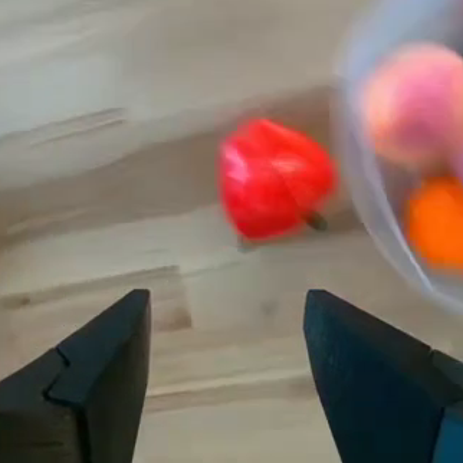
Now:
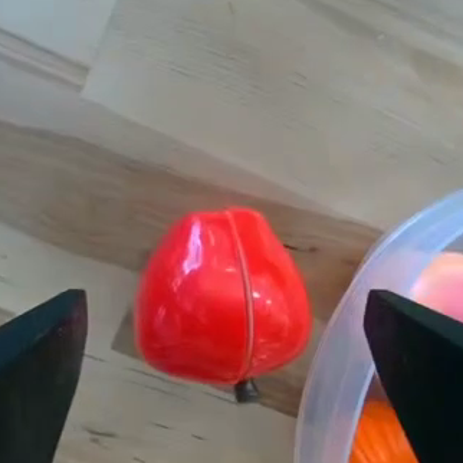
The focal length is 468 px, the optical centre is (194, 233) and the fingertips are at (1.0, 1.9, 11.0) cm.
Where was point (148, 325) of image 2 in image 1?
[238, 223]
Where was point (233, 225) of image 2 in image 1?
[249, 136]
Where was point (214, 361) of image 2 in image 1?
[284, 216]
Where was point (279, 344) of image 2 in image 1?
[316, 185]
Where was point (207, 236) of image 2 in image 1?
[242, 152]
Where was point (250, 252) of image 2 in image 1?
[267, 145]
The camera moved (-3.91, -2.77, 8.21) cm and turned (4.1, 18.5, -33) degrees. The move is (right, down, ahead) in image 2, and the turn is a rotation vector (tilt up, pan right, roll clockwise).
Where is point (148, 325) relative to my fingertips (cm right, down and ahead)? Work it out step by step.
Same point in image 1: (238, 223)
Lens distortion: small
Corrected for the turn = (238, 223) rotated by (-4.1, -18.5, 33) degrees = (82, 238)
Shift in y = 238 − 325 = -87 px
Pixels from centre = 238 − 233 = 5 px
Depth = (focal length × move down − pixels from centre × move ahead) / shift = (468 × (-2.77) − 5 × 8.21) / (-87) = (-1296.36 − 41.05) / (-87) = -1337.41 / (-87) = 15.4 cm
Right of the camera = (x − centre x) × depth / focal length = (148 − 194) × 15.4 / 468 = -1.5 cm
Down from the camera = (y − centre y) × depth / focal length = (325 − 233) × 15.4 / 468 = 3.0 cm
From the fingertips = (right, down, depth) − fingertips = (-1.5, 3.0, 15.4) − (1.0, 1.9, 11.0) = (-2.5, 1.1, 4.4) cm
Would the fingertips close on that exact spot? no
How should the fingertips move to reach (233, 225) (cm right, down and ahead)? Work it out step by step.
Same point in image 1: (249, 136)
Lens distortion: small
Corrected for the turn = (249, 136) rotated by (-4.1, -18.5, 33) degrees = (139, 172)
Shift in x = 139 − 233 = -94 px
Pixels from centre = 139 − 194 = -55 px
Depth = (focal length × move right − pixels from centre × move ahead) / shift = (468 × (-3.91) − (-55) × 8.21) / (-94) = (-1829.88 − (-451.55)) / (-94) = -1378.33 / (-94) = 14.7 cm
Right of the camera = (x − centre x) × depth / focal length = (233 − 194) × 14.7 / 468 = 1.2 cm
Down from the camera = (y − centre y) × depth / focal length = (225 − 233) × 14.7 / 468 = -0.3 cm
From the fingertips = (right, down, depth) − fingertips = (1.2, -0.3, 14.7) − (1.0, 1.9, 11.0) = (0.2, -2.2, 3.7) cm
Would the fingertips close on that exact spot? no
